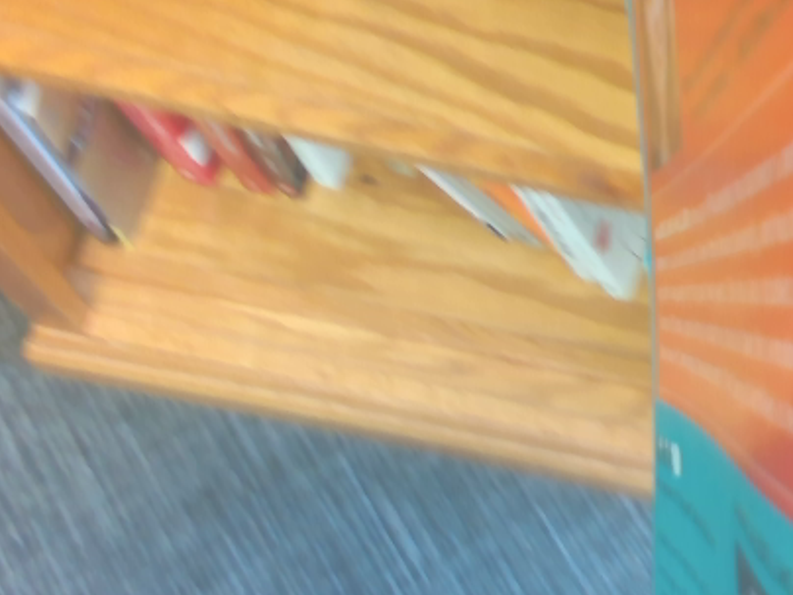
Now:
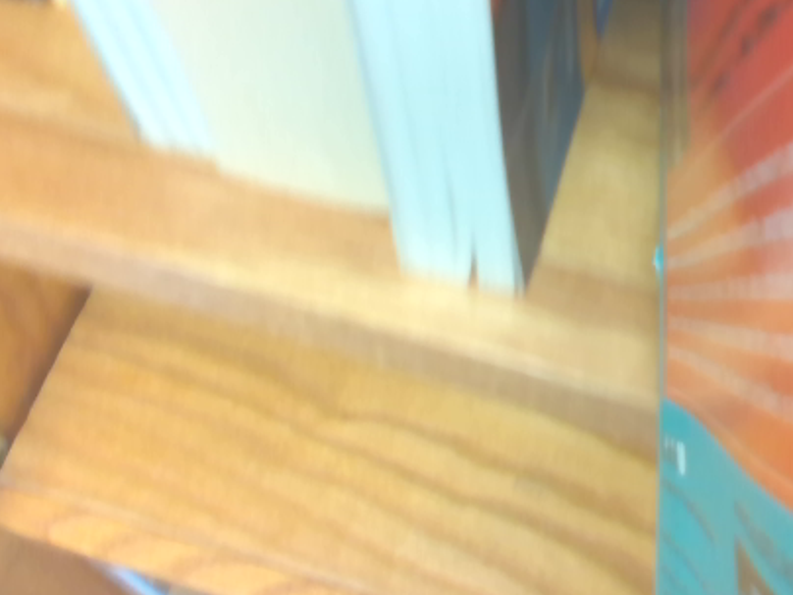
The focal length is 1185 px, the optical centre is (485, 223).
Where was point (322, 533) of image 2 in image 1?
[204, 42]
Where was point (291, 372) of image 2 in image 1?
out of view
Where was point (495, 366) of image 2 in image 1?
out of view
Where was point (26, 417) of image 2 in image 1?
out of view
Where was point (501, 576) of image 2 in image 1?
[350, 68]
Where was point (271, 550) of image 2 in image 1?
[163, 57]
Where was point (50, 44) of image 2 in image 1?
out of view
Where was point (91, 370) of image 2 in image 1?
out of view
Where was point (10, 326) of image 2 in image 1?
out of view
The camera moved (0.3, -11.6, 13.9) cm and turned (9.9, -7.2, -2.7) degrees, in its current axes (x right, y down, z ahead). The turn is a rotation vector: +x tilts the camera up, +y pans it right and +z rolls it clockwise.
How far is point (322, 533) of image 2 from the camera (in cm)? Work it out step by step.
Match in image 1: (204, 42)
Lens distortion: small
With the camera's turn undone = (204, 42) rotated by (-9.9, 7.2, 2.7) degrees = (364, 241)
Shift in y = 241 - 533 = -292 px
Pixels from centre = 241 - 223 = 18 px
Depth = (focal length · move down - pixels from centre · move ahead) / shift = (1185 · (-11.6) - 18 · 13.9) / (-292) = (-13746 - 250.2) / (-292) = -13996.2 / (-292) = 47.9 cm
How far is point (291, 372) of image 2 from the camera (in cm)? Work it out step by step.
Match in image 1: out of view, so can't triangulate
Depth ≈ 51.2 cm
